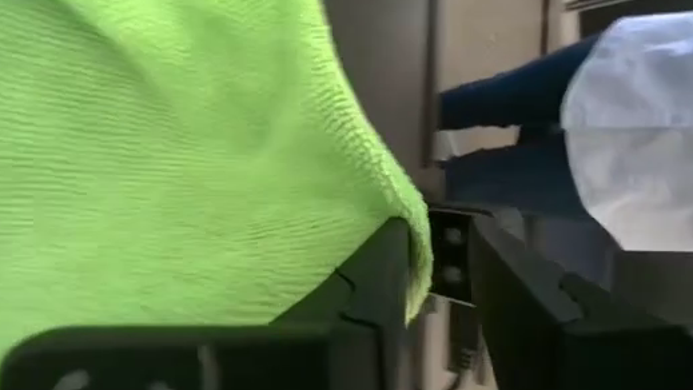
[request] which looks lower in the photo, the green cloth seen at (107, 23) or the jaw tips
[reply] the jaw tips
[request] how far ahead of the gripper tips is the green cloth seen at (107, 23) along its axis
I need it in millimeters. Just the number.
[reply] 17
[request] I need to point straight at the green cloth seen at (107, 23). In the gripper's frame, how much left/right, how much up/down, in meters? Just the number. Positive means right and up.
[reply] -0.084, 0.052
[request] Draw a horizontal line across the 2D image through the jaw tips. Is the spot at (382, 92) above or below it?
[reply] above
